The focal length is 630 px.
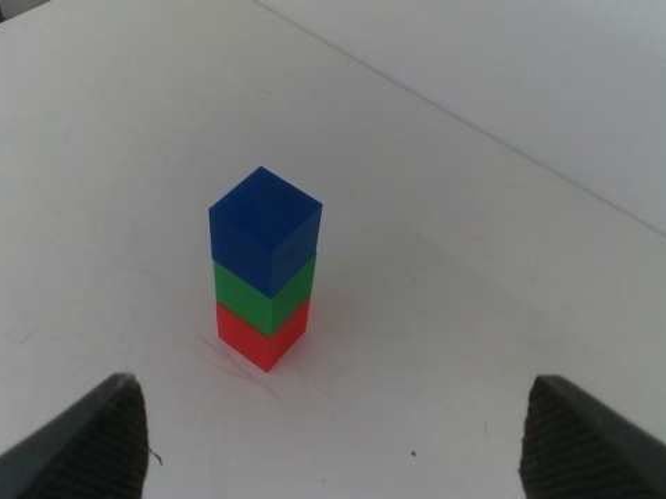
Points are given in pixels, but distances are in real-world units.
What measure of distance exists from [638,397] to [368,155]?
31.9 centimetres

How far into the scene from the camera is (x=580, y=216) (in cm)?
62.2

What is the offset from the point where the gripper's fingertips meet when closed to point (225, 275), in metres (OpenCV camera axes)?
(-0.070, -0.016, 0.284)

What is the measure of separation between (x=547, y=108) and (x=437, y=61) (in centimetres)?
12.5

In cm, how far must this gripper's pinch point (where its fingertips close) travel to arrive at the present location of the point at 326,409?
34.9

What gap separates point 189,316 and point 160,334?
0.027 metres

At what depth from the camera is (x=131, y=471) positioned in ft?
0.349

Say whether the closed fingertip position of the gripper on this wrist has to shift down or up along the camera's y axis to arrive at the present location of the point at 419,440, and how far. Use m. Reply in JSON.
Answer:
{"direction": "down", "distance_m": 0.104}

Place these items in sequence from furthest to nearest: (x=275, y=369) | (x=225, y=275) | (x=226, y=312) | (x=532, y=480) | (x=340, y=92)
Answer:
(x=340, y=92)
(x=275, y=369)
(x=226, y=312)
(x=225, y=275)
(x=532, y=480)

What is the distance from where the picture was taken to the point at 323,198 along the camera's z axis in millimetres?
589

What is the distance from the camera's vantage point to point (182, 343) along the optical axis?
47.3cm

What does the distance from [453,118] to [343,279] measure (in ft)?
0.854

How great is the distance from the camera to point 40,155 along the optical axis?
1.877 feet

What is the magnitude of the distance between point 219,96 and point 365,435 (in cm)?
39.0

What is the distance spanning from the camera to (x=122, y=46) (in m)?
0.691

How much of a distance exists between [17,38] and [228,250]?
1.546ft

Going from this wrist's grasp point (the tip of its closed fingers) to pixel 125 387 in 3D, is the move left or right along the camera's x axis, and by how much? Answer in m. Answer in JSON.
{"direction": "left", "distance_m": 0.035}

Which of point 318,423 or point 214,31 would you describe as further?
point 214,31

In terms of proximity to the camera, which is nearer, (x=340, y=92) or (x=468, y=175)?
(x=468, y=175)

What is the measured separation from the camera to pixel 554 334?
530 millimetres

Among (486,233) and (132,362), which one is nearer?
(132,362)

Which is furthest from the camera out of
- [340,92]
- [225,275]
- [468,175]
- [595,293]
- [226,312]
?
[340,92]

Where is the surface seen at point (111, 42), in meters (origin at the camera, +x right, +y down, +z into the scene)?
(-0.247, -0.232, 0.692)

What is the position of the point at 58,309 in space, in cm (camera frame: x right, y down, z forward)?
(-21.3, 4.7, 47.6)

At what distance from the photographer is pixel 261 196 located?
37.2 cm

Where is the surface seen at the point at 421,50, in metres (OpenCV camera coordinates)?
(0.094, -0.213, 0.682)

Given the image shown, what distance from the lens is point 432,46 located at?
0.669m
